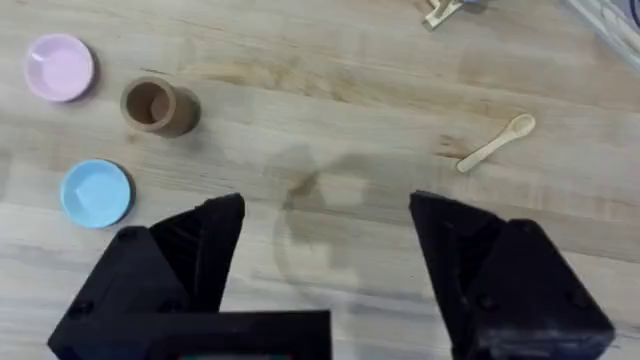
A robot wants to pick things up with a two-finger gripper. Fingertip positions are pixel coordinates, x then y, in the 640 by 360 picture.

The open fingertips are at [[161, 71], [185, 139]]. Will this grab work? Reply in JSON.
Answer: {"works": true}

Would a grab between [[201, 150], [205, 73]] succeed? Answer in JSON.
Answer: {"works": false, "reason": "misses"}

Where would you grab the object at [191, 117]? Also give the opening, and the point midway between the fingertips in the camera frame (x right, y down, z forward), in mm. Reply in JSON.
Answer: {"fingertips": [[147, 142], [177, 77]], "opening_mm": 80, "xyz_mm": [-180, -73, 408]}

